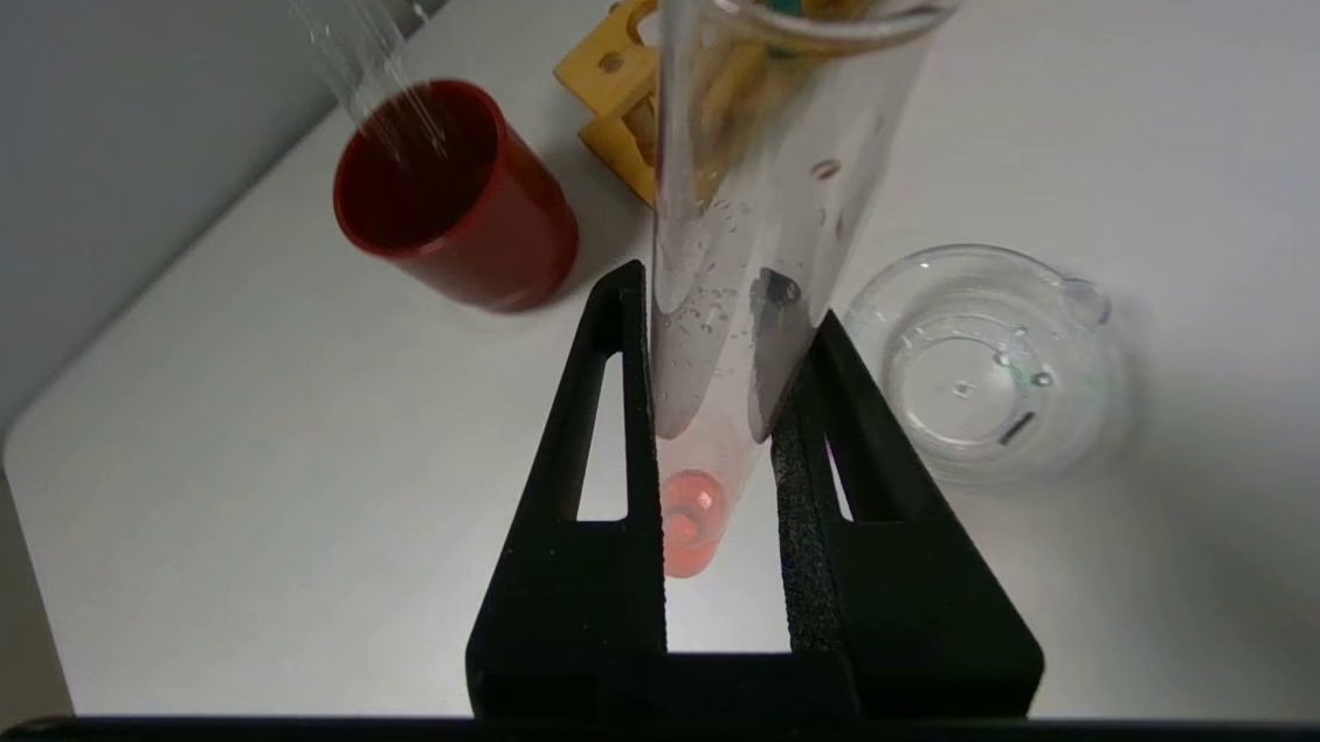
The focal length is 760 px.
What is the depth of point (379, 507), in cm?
36.8
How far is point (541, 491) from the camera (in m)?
0.09
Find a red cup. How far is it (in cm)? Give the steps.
Pixel: (417, 214)
Edge pixels: (354, 133), (575, 252)
Span in pixels = √((575 - 354)² + (252 - 133)²) = 251 px
Real span ≈ 11.1 cm
Distance from the camera = focal length × real span / span in pixels = 760 × 11.1 / 251 = 33.6 cm
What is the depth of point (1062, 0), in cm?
33.5
